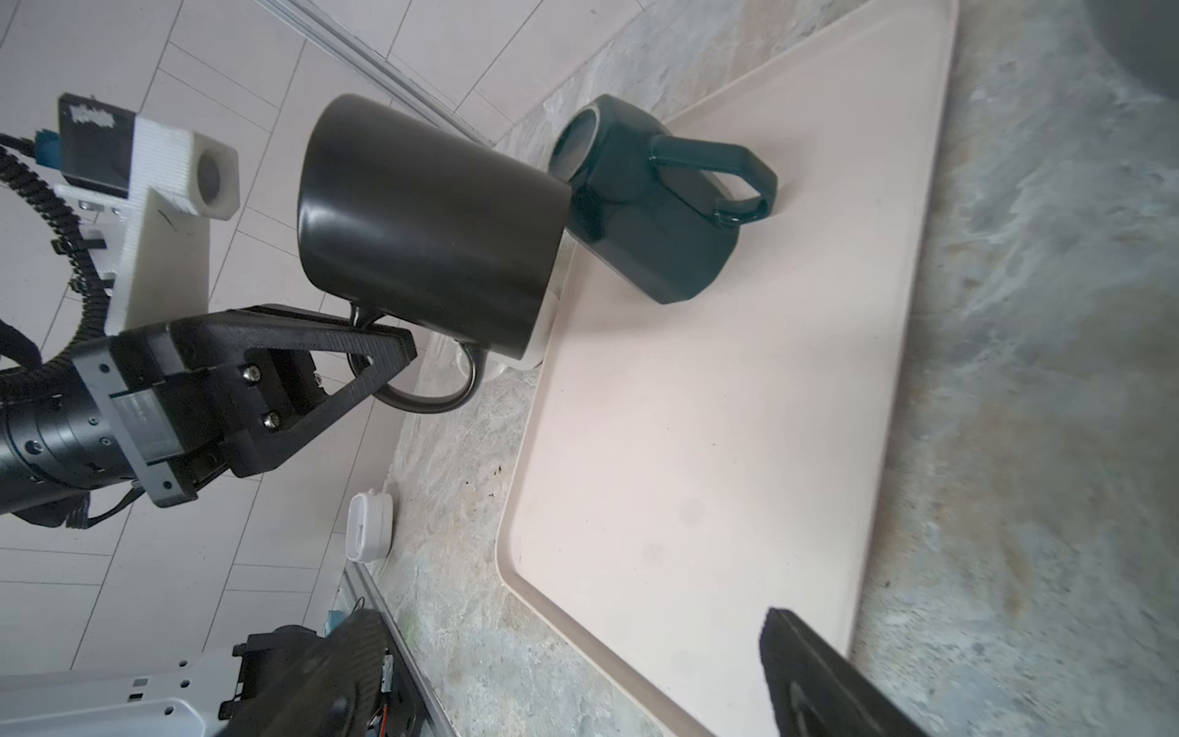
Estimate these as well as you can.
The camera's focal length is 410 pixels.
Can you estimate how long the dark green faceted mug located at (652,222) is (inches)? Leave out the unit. 5
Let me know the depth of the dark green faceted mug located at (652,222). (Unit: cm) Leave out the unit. 25
